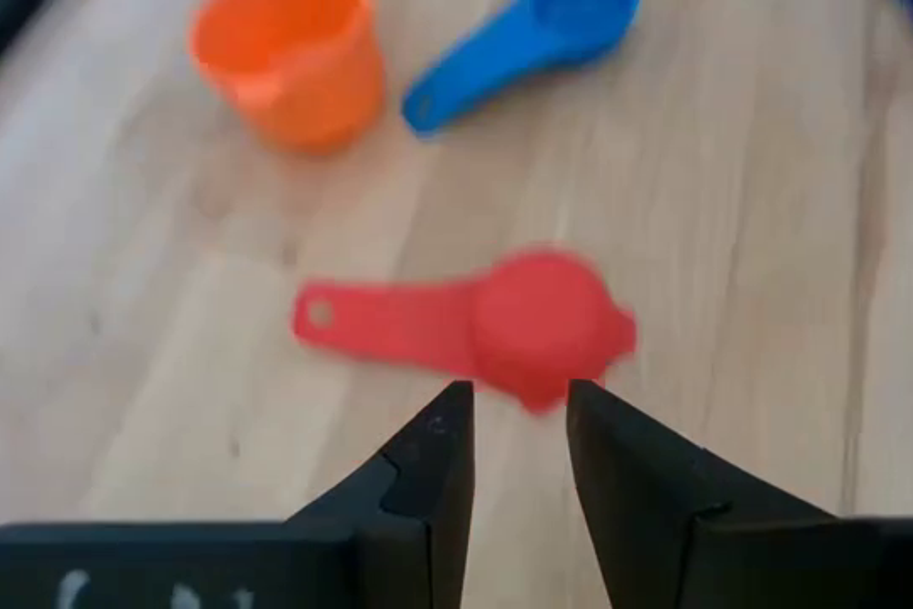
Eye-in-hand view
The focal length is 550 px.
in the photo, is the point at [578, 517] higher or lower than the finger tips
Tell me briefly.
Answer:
In the photo, the point at [578, 517] appears lower than the finger tips.
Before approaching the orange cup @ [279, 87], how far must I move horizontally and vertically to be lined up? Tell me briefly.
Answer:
The move is 95 millimetres left and 65 millimetres up.
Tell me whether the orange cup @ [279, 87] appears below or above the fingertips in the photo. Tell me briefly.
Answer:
In the photo, the orange cup @ [279, 87] is above the fingertips.
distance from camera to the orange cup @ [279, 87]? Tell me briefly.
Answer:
235 millimetres from the camera.
